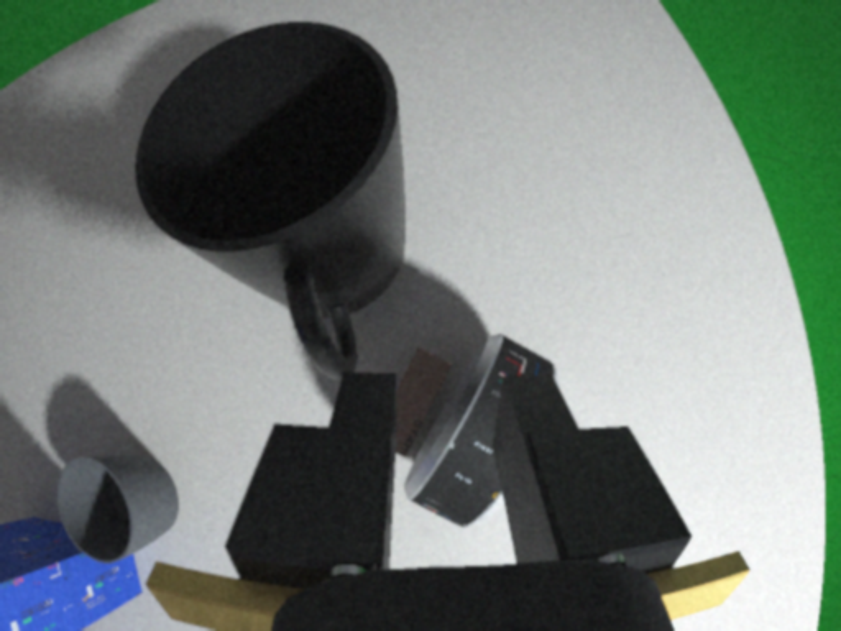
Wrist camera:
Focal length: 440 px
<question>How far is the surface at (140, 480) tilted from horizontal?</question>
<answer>88°</answer>
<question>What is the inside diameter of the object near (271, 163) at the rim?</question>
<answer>8.9 centimeters</answer>
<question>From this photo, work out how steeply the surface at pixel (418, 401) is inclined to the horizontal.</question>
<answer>0°</answer>
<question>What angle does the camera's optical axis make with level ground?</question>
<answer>80°</answer>
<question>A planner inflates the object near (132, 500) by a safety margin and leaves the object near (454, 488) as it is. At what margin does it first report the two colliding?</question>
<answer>14.2 centimeters</answer>
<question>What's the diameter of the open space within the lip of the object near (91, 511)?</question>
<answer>5.8 centimeters</answer>
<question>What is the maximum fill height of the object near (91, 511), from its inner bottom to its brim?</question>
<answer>5.0 centimeters</answer>
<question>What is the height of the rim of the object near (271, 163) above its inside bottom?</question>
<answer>11.9 centimeters</answer>
